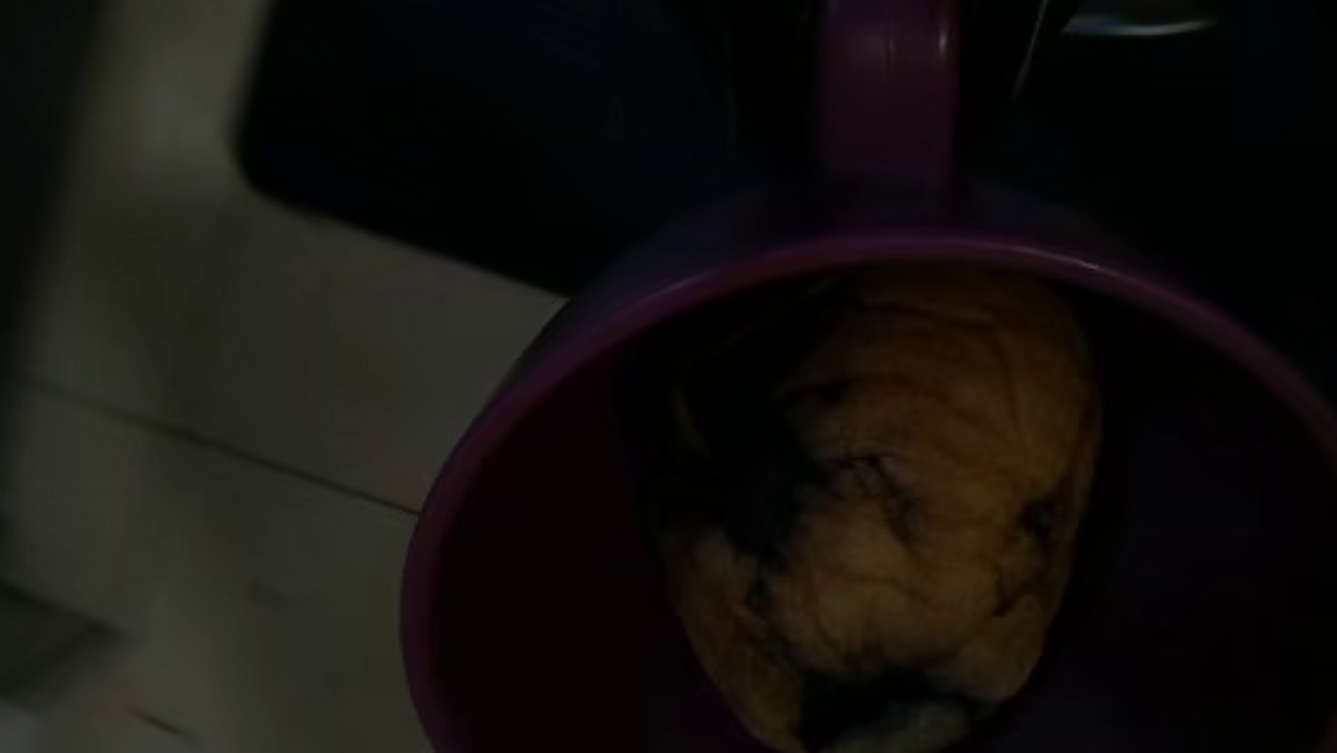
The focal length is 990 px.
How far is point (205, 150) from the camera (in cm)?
58.8
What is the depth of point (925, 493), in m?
0.10
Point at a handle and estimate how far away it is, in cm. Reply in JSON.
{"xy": [885, 120], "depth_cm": 8.3}
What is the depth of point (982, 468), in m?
0.10
